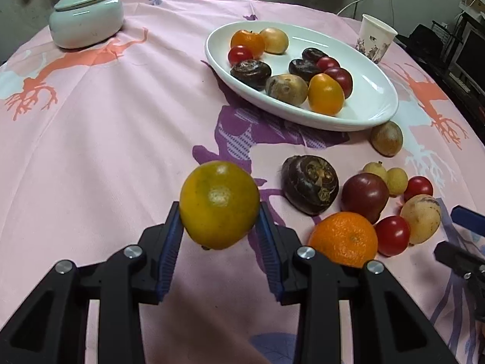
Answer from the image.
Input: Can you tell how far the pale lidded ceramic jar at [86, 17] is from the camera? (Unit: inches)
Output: Its depth is about 11.2 in.
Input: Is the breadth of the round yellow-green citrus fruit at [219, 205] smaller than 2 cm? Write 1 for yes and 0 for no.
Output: 0
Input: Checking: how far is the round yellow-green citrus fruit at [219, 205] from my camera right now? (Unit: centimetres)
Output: 9.7 cm or so.
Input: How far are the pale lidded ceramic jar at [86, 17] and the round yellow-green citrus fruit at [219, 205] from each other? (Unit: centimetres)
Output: Roughly 35.4 cm in a straight line.
